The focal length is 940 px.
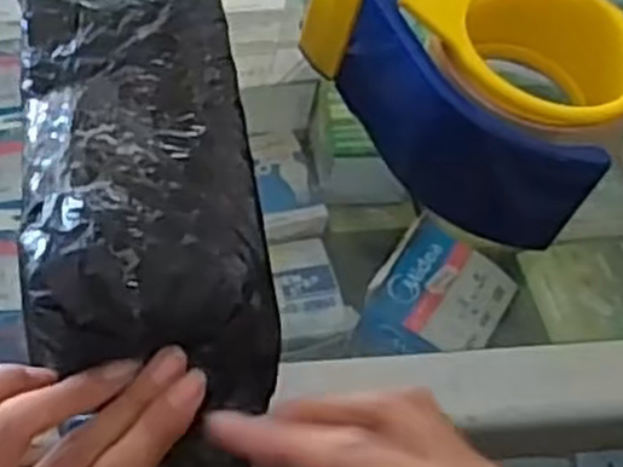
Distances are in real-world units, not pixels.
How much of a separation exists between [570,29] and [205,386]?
21.4cm

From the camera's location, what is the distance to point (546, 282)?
0.54m

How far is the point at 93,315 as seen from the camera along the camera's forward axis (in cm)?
28.1

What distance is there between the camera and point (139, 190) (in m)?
0.30

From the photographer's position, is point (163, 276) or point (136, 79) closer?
point (163, 276)

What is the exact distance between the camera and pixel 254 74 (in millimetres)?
512

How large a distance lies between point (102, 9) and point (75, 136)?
5.9 centimetres

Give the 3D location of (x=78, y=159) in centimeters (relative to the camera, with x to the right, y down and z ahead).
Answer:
(-7.9, -2.5, 30.8)

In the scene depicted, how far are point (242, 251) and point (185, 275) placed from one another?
2.3 centimetres

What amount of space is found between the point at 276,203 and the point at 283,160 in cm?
2.9

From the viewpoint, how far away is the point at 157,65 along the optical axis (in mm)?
334

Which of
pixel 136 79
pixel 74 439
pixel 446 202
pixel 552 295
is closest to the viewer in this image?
pixel 74 439

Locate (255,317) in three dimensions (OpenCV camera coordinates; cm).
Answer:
(-1.8, 2.6, 29.9)

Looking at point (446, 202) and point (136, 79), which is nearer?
point (136, 79)

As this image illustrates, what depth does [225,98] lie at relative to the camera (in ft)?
1.13

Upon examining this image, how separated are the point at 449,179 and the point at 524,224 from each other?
3.6cm

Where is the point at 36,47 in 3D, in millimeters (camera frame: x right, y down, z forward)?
(-101, -69, 334)

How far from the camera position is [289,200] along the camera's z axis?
54.0cm

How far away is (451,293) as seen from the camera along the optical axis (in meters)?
0.51

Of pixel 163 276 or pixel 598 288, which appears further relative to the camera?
pixel 598 288

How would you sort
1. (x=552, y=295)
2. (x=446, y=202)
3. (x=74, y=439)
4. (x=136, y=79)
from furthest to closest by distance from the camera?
1. (x=552, y=295)
2. (x=446, y=202)
3. (x=136, y=79)
4. (x=74, y=439)

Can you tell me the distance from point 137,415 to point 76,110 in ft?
0.35

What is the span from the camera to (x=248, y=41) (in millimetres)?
522
